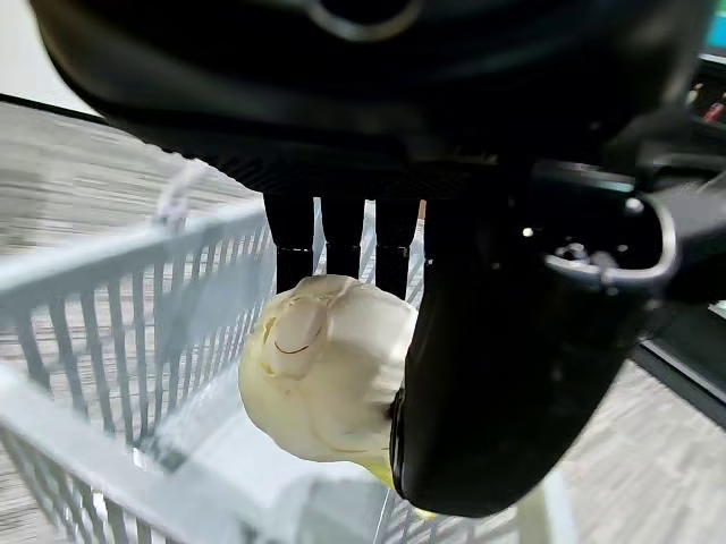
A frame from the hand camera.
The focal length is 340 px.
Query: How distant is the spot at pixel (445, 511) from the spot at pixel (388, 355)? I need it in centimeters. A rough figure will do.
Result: approx 4 centimeters
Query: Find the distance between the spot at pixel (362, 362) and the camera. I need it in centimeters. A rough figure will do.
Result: Close to 10 centimeters.
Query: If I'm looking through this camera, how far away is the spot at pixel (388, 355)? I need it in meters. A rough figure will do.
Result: Maybe 0.10 meters.
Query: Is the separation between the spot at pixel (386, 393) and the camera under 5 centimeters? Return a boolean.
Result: False
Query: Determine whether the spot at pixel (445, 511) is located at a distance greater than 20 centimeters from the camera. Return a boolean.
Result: False
